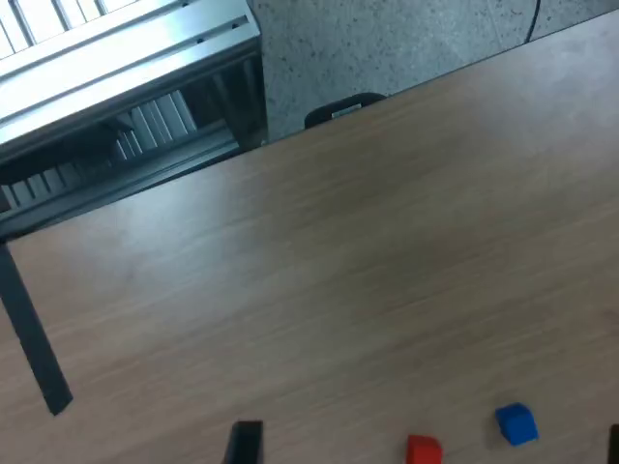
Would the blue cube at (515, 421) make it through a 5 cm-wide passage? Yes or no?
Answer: Yes.
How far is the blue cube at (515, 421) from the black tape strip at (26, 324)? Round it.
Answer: 44 cm.
